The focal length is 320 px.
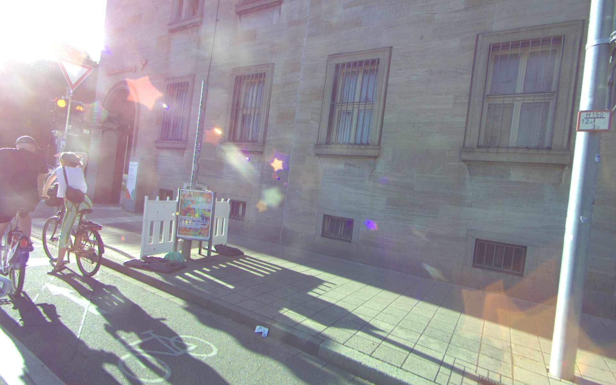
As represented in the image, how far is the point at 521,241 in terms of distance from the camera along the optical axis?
5.68m

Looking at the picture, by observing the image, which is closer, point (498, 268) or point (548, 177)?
point (548, 177)

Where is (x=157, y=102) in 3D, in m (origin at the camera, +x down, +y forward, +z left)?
(-3.48, 11.61, 5.59)

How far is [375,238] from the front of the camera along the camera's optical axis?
7061mm

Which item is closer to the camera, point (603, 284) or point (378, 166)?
point (603, 284)

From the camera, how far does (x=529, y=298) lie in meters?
5.54

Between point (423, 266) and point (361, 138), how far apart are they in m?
3.02

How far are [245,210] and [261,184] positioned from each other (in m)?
1.02

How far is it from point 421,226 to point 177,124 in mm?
9114

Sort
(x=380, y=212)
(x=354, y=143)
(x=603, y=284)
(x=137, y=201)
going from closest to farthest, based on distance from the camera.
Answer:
1. (x=603, y=284)
2. (x=380, y=212)
3. (x=354, y=143)
4. (x=137, y=201)

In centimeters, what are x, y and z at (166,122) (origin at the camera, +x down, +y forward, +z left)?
(-272, 1133, 513)

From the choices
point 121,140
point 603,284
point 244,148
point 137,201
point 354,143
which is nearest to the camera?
point 603,284

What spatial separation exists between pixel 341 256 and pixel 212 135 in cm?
560

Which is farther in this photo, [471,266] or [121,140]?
[121,140]

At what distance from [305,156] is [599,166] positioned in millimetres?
5898

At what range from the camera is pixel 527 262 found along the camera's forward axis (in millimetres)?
5613

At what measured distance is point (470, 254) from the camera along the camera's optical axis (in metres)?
6.08

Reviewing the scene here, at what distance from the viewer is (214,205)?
581 cm

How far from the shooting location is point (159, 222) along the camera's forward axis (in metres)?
5.46

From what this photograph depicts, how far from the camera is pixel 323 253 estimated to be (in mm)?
7688

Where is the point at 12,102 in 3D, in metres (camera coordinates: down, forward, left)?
(-9.58, 32.00, 29.95)

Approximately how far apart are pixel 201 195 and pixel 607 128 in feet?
18.4

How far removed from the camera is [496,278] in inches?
229
